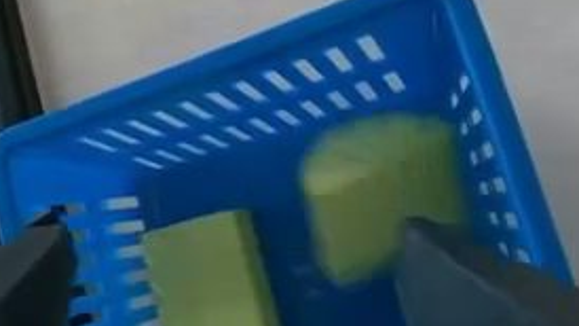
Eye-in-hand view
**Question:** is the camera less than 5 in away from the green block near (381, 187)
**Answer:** no

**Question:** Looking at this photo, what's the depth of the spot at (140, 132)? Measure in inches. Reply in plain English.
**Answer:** Its depth is about 6.4 in.

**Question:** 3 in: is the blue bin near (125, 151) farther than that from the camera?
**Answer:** yes

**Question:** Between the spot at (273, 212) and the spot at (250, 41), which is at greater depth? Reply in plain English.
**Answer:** The spot at (273, 212) is deeper.

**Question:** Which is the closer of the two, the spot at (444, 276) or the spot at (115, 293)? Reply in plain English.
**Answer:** The spot at (444, 276) is nearer.

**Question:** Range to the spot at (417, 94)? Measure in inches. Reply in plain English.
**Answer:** Around 6.7 in.

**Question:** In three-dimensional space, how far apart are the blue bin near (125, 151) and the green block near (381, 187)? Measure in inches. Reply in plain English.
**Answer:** It comes to 2.5 in.

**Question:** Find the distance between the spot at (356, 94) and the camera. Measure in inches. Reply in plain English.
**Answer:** Around 6.5 in.

